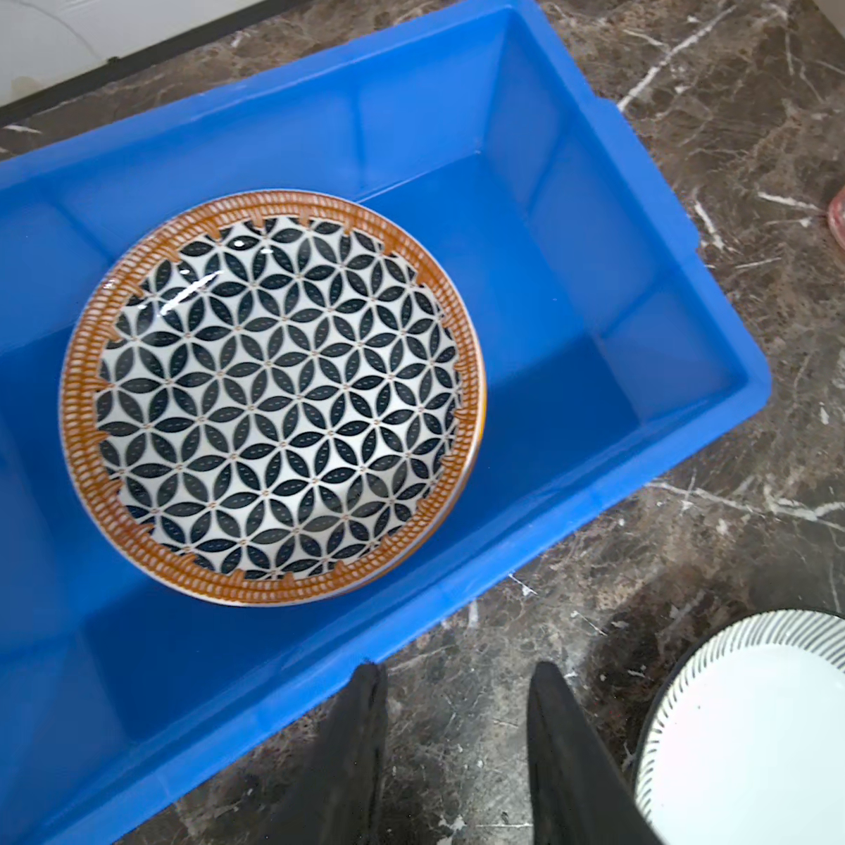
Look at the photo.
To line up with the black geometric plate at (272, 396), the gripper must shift left.
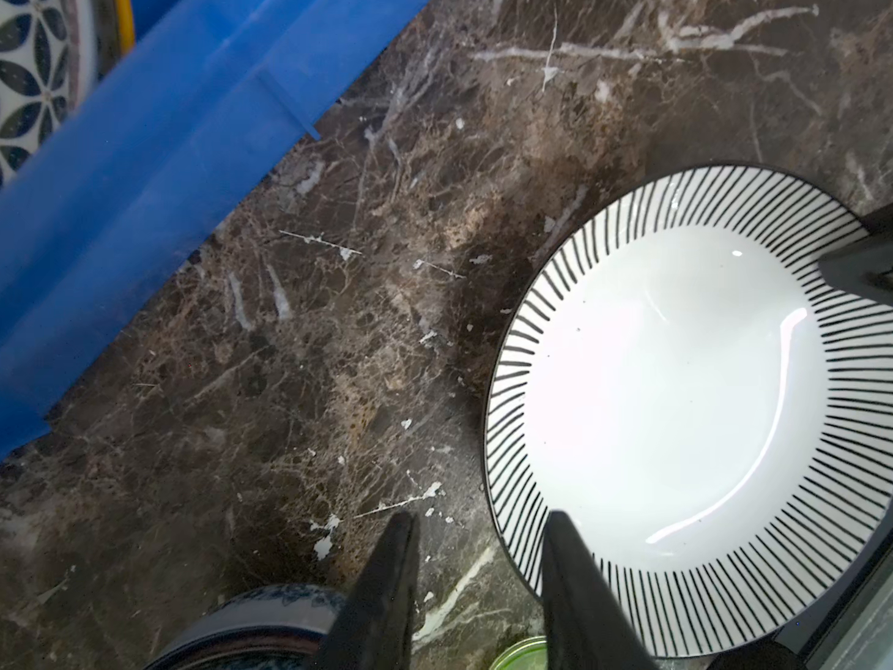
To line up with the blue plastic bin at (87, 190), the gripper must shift left.
